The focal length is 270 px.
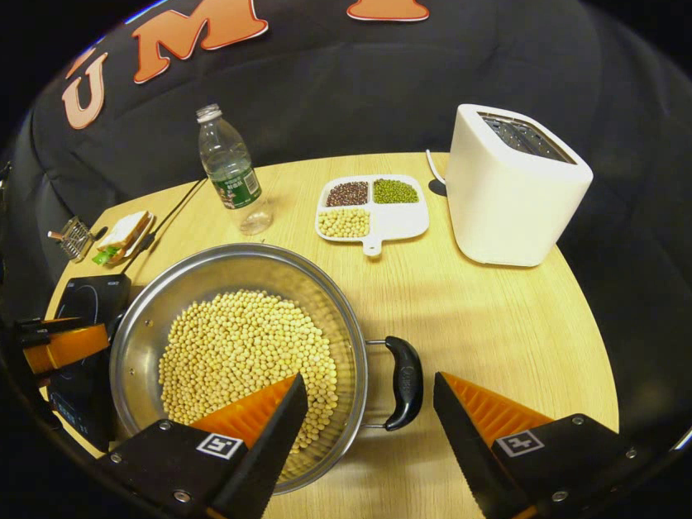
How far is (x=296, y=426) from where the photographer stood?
0.114 meters

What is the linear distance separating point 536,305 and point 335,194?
1.069 feet

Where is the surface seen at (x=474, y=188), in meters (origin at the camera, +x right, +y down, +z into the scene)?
(0.129, -0.084, 0.236)

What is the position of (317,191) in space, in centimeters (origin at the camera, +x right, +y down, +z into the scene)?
(-4.8, -12.8, 42.5)

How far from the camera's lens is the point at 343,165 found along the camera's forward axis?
1.539ft

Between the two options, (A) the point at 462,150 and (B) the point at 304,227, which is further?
(B) the point at 304,227

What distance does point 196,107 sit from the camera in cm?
36.8

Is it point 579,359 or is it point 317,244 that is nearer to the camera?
point 579,359

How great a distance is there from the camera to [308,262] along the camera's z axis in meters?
0.221

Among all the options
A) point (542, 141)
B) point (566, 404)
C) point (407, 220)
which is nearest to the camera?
point (566, 404)

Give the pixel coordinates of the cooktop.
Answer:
[84, 293]

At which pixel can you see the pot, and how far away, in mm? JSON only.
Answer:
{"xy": [234, 273], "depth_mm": 263}

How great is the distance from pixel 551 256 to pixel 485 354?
19.2 cm

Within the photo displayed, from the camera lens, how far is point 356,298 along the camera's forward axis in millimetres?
283

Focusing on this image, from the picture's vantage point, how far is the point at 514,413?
7.9cm

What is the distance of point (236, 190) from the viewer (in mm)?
299

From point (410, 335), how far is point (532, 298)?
156mm

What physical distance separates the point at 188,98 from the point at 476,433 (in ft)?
2.062

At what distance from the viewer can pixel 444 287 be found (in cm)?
27.8
